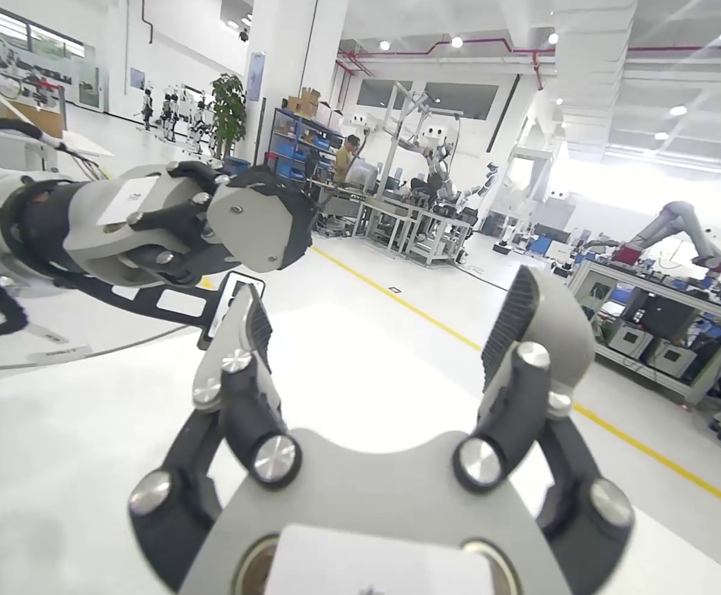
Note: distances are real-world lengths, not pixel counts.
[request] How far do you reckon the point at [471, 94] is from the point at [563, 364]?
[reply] Just about 7.573 m.
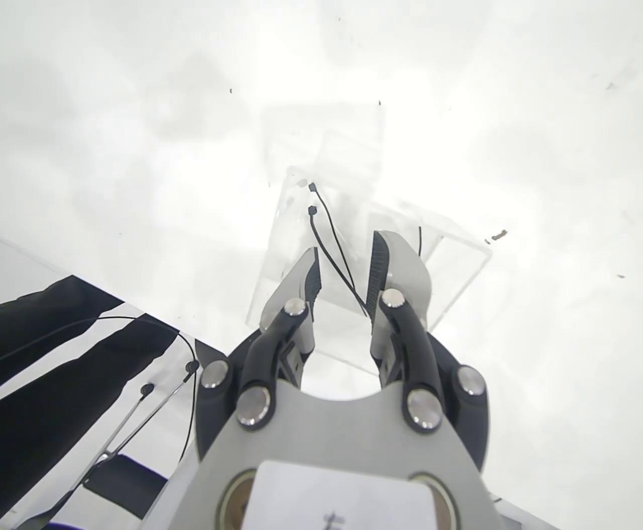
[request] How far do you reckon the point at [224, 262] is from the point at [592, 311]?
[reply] Just about 0.245 m.
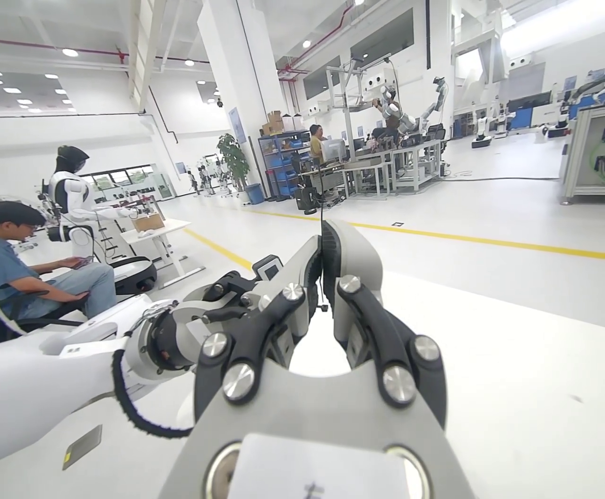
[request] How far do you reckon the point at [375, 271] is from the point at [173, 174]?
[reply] Just about 8.272 m.
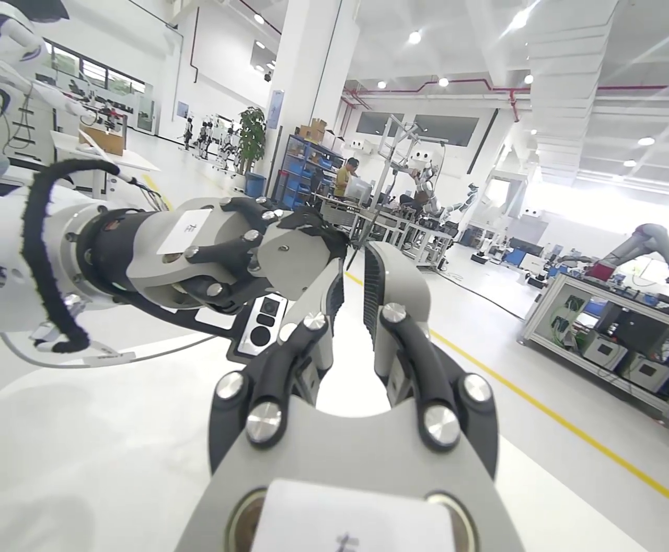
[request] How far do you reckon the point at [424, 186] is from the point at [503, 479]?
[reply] Just about 3.866 m.
